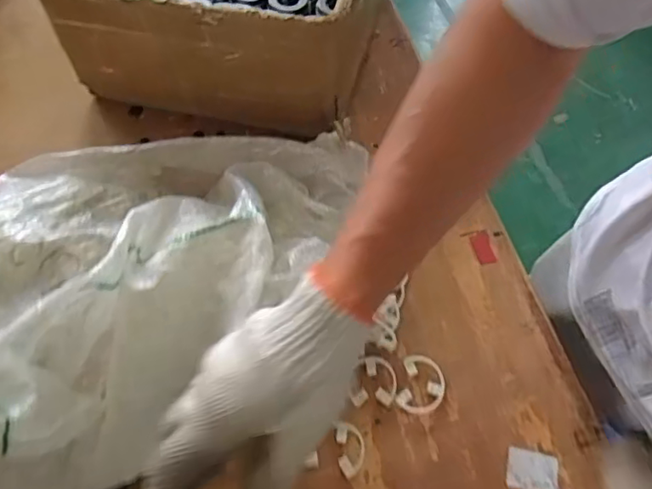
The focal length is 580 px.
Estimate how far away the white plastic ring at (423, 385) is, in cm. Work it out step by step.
Endpoints: (420, 354), (420, 416)
Physical span ≈ 5.4 cm
Span in the image = 416 − 354 = 62 px
Distance from the camera = focal length × physical span ÷ span in the image = 580 × 5.4 ÷ 62 = 50.5 cm
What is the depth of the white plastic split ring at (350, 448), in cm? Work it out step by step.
Endpoints: (342, 421), (350, 481)
Physical span ≈ 4.9 cm
Span in the image = √((350 − 342)² + (481 − 421)²) = 61 px
Distance from the camera = focal length × physical span ÷ span in the image = 580 × 4.9 ÷ 61 = 46.6 cm
